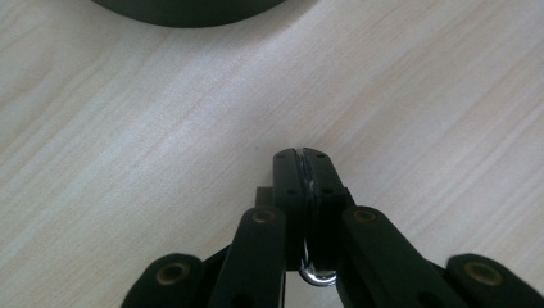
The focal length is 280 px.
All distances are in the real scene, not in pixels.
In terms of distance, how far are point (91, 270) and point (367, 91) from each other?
14.0cm

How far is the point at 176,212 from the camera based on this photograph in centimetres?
11.7

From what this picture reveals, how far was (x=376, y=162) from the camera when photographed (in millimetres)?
123

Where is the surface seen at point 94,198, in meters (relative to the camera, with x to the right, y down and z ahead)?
(-0.073, 0.019, 0.114)

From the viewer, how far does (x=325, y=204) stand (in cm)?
7.8

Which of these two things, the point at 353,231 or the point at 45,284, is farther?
the point at 45,284

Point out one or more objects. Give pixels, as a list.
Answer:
- metal ring (317, 275)

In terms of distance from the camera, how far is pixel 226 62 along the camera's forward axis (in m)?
0.115

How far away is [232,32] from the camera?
0.376 feet

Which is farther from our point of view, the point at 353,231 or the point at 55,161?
the point at 55,161

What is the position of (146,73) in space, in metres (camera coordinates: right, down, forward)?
(-0.051, -0.033, 0.113)

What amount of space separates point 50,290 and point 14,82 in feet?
0.282

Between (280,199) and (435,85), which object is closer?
(280,199)

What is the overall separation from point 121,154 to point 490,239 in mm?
171

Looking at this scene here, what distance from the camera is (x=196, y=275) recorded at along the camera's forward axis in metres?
0.056

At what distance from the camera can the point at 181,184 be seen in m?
0.117

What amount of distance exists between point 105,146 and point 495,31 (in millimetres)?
178

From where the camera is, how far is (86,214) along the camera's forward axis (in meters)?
0.114
